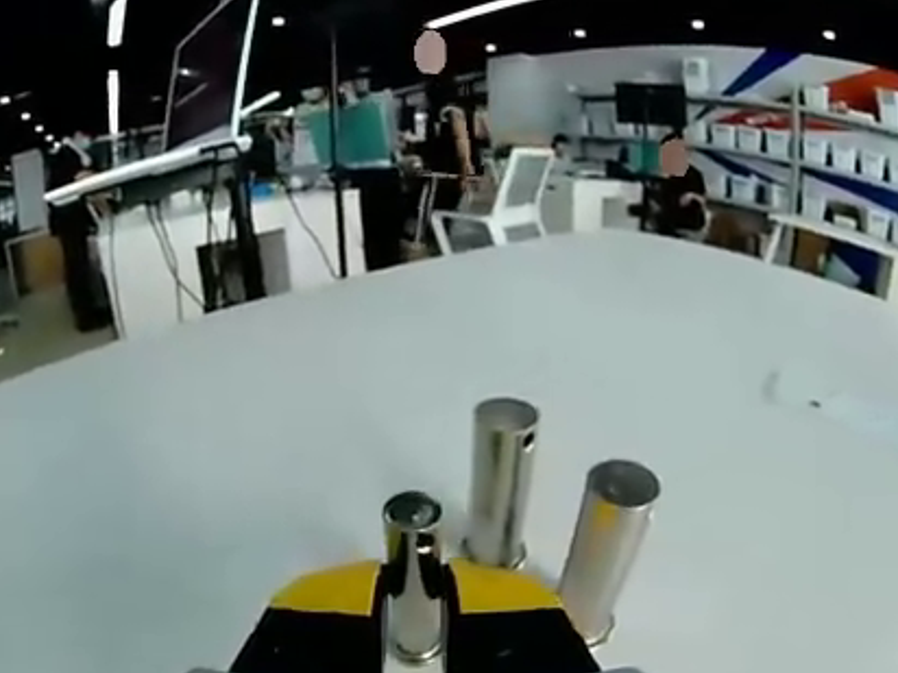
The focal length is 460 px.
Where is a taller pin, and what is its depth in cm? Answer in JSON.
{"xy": [498, 478], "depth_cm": 13.3}
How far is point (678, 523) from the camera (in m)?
0.158
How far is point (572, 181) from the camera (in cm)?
283.5
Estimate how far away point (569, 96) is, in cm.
462.5
